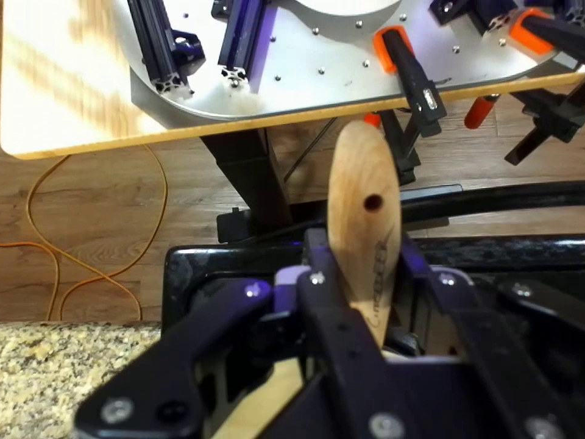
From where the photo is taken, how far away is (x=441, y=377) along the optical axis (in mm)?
93

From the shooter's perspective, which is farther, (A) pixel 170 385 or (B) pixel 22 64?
(B) pixel 22 64

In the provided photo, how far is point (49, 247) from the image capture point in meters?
1.325

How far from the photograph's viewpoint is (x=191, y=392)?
0.287 ft

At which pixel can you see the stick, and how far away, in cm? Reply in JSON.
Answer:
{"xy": [365, 183], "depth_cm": 13.8}

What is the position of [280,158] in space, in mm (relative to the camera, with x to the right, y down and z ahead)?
(-37, -183, 1331)

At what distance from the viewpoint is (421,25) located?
40.7 centimetres

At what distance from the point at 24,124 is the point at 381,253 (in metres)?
0.414

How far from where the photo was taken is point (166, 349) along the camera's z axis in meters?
0.096

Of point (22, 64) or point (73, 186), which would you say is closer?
point (22, 64)

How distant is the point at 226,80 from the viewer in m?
0.409

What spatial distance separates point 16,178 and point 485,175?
1422mm

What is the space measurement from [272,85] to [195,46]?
0.081 m

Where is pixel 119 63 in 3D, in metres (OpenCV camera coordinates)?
(-0.169, -0.152, 0.431)

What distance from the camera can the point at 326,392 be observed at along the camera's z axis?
8.4 centimetres

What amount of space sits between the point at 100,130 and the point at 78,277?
3.343ft

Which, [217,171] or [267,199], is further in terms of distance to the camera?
[217,171]

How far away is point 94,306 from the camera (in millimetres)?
1277
